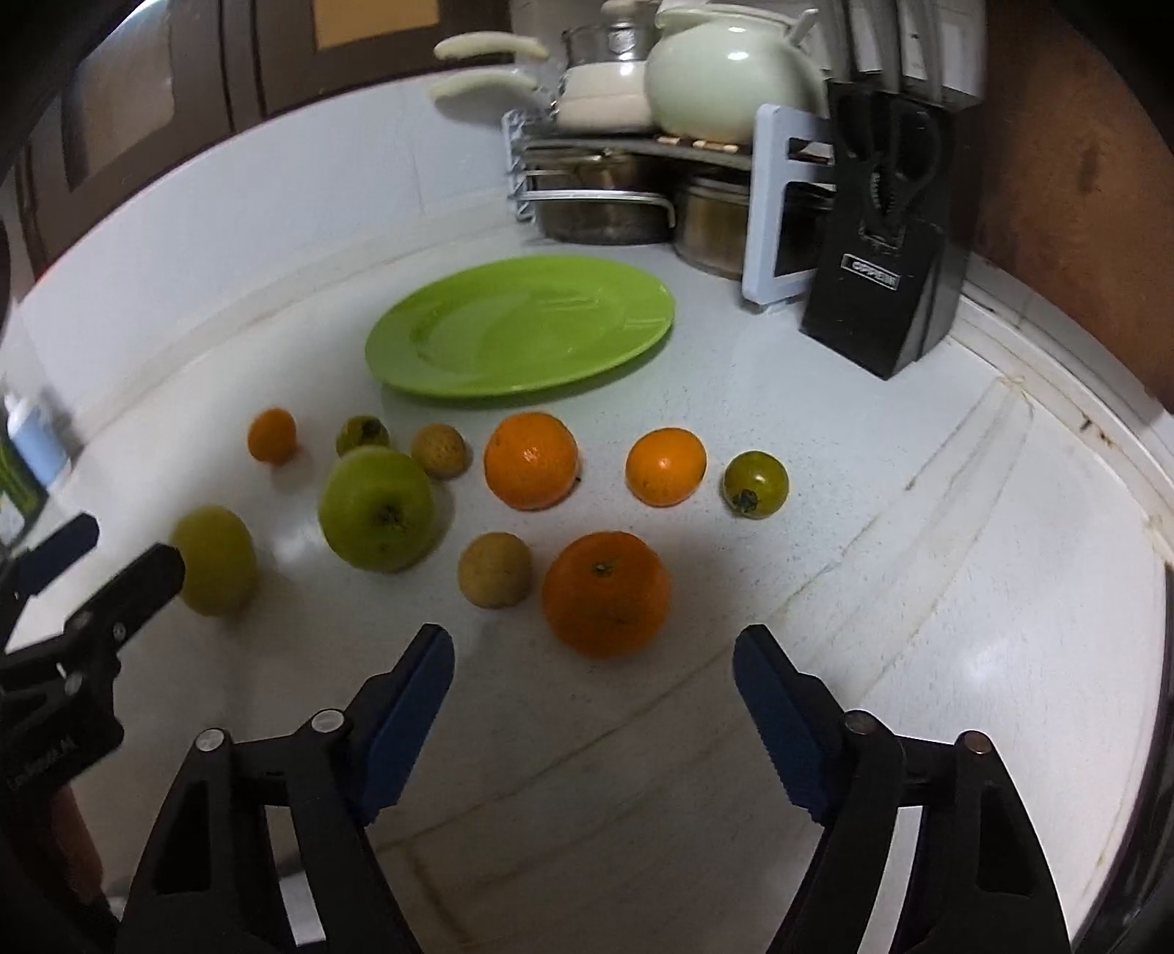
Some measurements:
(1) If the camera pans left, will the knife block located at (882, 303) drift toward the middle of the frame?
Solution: No.
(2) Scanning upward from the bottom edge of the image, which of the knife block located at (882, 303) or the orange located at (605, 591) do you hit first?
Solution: The orange.
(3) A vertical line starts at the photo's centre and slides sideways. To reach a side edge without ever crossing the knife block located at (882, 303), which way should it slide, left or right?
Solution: Left.
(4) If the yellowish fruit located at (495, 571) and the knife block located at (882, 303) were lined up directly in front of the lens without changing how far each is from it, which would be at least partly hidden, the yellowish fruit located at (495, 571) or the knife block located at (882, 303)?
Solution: The knife block.
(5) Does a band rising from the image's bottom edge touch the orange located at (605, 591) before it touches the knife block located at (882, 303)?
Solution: Yes.
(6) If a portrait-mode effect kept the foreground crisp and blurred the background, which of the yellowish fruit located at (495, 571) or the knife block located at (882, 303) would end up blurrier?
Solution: The knife block.
